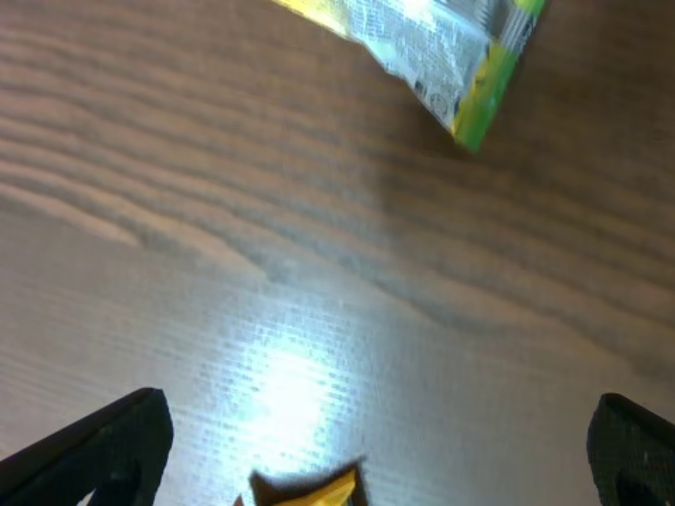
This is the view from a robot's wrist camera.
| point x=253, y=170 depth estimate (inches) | 7.9 |
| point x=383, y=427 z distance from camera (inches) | 8.0 |
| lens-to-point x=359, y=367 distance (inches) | 8.0 |
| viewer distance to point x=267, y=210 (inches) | 7.9 |
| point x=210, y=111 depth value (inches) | 7.9 |
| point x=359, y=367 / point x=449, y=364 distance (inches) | 1.6 |
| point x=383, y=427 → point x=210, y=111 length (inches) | 6.2 |
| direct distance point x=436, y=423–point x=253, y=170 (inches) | 5.4 |
